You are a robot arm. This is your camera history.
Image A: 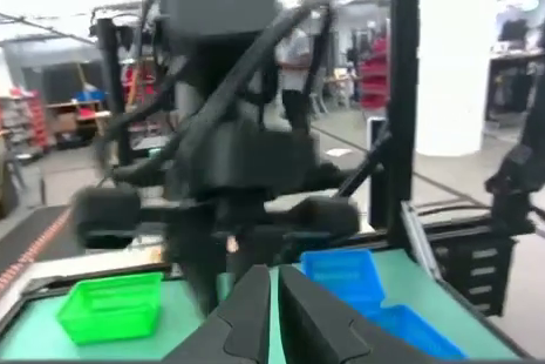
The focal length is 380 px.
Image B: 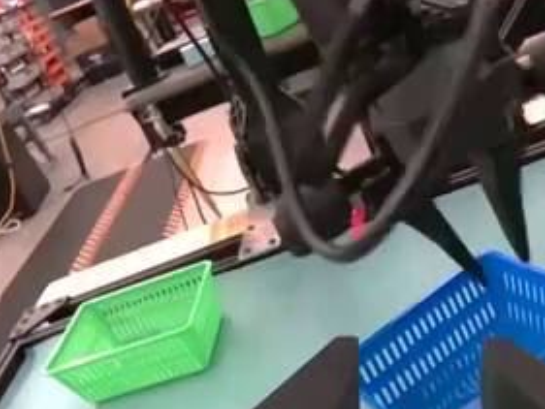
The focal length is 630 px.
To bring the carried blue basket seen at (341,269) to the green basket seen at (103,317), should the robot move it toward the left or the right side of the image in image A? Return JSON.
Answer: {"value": "left"}
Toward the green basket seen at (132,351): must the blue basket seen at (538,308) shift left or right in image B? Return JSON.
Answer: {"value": "left"}
